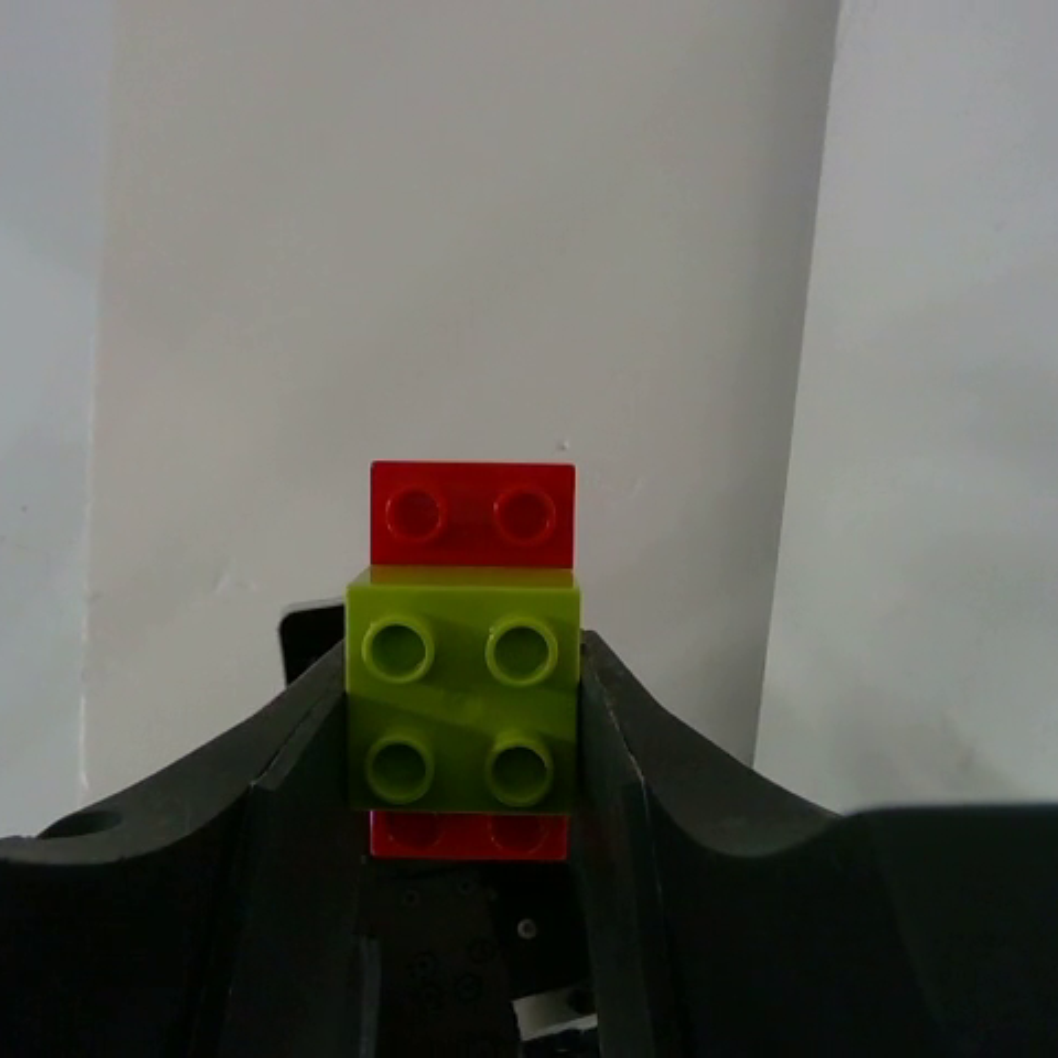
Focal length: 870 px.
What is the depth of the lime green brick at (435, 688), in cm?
11.7
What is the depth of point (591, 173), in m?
0.683
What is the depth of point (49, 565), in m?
0.729
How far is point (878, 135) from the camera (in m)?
0.523
